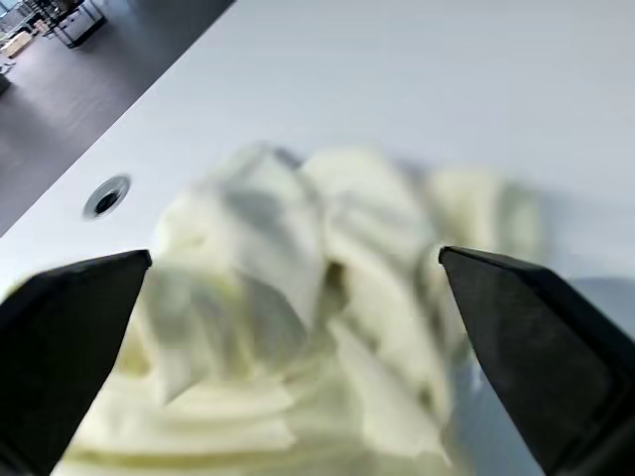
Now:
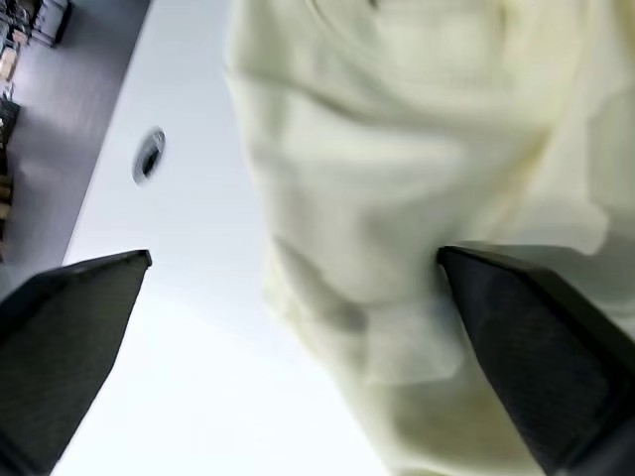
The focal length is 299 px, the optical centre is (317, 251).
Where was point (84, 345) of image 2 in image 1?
on the gripper
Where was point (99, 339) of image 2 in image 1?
on the gripper
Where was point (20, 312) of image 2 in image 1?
on the gripper
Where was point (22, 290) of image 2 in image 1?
on the gripper
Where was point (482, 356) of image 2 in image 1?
on the gripper
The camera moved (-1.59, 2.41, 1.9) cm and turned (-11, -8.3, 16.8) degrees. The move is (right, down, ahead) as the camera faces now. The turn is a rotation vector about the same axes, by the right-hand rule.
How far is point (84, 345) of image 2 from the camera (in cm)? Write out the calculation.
Match in image 1: it moves with the camera, so can't triangulate
Depth by eye: about 6.9 cm
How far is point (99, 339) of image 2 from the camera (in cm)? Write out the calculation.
Match in image 1: it moves with the camera, so can't triangulate
Depth by eye: about 7.4 cm
